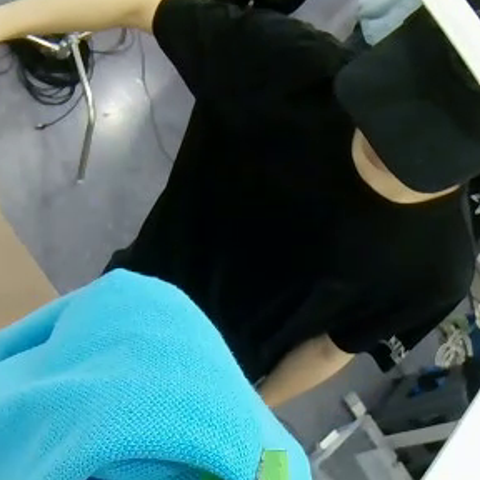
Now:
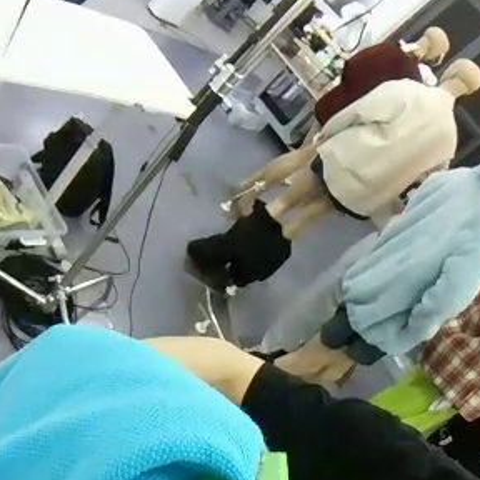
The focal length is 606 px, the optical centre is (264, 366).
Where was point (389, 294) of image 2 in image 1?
[399, 6]
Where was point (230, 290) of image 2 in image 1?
hidden
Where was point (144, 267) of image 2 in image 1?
hidden
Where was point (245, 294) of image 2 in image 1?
hidden
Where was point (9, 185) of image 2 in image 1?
out of view
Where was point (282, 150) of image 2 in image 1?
out of view
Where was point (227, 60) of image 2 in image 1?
out of view
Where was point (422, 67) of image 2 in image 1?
out of view
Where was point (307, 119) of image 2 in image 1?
out of view
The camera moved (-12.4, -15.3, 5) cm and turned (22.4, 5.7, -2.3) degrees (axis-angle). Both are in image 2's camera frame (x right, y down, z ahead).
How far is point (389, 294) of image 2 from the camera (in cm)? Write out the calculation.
Same point in image 1: (399, 6)
Lens distortion: too large to triangulate
Depth by eye ≈ 182.6 cm
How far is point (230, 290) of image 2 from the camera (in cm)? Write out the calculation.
Same point in image 1: hidden, so can't triangulate
Depth by eye ≈ 317.8 cm
